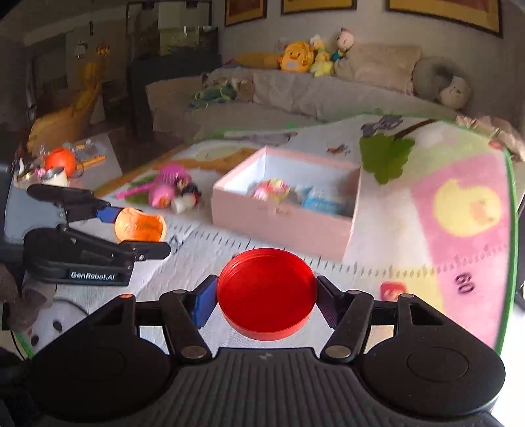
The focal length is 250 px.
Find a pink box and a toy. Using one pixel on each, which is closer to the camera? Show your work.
Pink box: at (305, 232), depth ≈ 31.1 cm
Toy: at (345, 40), depth ≈ 111.8 cm
Depths: 31.1 < 111.8
Closer: pink box
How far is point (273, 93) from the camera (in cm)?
155.7
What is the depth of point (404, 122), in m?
0.56
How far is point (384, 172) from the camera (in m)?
0.49
